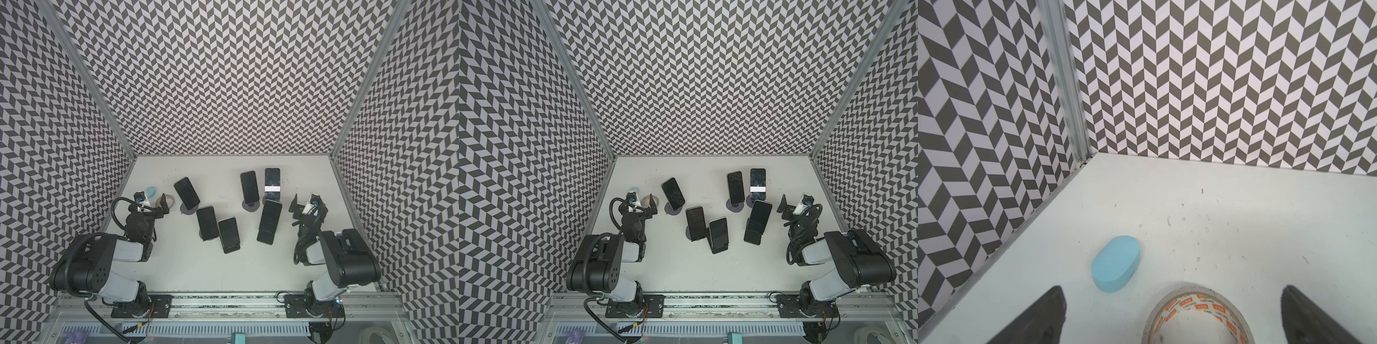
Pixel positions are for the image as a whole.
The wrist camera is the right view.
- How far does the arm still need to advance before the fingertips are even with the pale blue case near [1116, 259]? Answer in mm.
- 114 mm.
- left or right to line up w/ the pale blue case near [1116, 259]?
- Left.
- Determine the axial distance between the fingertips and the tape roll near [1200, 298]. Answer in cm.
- 7.7 cm.
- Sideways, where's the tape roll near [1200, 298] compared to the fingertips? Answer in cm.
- 3.3 cm right.
